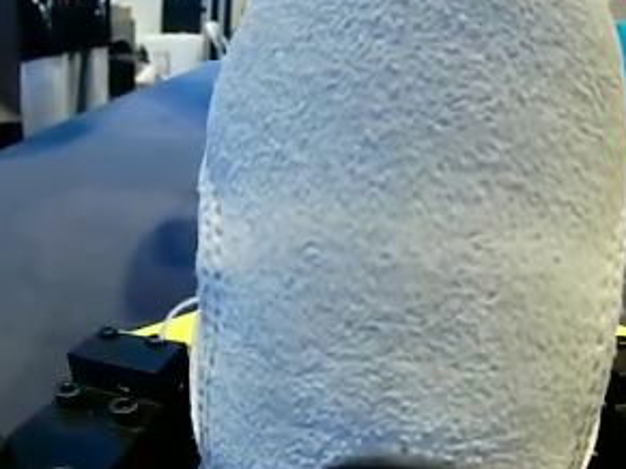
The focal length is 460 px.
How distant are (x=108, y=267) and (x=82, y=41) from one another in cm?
125.7

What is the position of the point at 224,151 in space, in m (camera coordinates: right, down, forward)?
(-0.013, -0.012, 0.064)

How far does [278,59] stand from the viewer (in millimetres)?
59

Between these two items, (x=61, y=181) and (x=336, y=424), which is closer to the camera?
(x=336, y=424)

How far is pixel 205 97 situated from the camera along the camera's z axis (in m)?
0.592

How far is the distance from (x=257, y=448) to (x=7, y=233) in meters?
0.249

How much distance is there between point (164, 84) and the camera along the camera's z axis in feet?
2.228

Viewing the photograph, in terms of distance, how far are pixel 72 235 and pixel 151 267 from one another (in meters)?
0.065

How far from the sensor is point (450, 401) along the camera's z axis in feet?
0.172

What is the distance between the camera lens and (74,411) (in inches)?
2.65

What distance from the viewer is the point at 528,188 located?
52 millimetres

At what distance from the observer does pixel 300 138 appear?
0.188 ft

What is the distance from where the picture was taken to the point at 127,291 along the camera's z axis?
0.646 ft

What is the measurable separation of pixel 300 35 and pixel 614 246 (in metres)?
0.054

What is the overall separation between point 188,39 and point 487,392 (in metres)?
4.455

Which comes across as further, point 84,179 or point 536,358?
point 84,179

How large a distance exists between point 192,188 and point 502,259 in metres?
0.281

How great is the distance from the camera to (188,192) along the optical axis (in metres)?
0.301

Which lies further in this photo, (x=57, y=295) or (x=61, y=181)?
(x=61, y=181)

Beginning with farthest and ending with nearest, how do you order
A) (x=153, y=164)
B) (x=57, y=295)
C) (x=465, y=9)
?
(x=153, y=164), (x=57, y=295), (x=465, y=9)

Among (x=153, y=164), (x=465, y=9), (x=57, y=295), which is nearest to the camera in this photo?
(x=465, y=9)

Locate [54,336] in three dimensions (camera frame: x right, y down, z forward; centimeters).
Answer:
(-10.7, 4.7, 16.3)

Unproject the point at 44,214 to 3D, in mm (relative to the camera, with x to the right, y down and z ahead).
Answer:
(-176, -4, 258)
